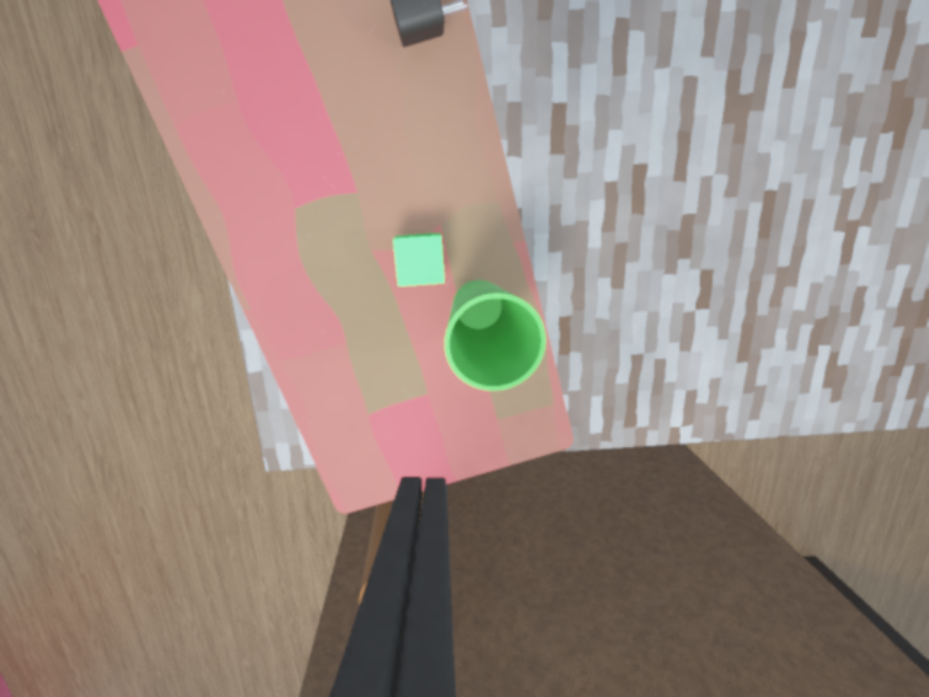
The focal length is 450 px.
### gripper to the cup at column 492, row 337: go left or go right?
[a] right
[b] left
[a]

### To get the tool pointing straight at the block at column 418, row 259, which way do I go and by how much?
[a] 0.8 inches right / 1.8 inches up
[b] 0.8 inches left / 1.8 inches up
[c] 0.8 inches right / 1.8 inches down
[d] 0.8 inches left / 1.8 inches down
[b]

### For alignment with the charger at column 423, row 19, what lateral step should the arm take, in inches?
0.5 inches left

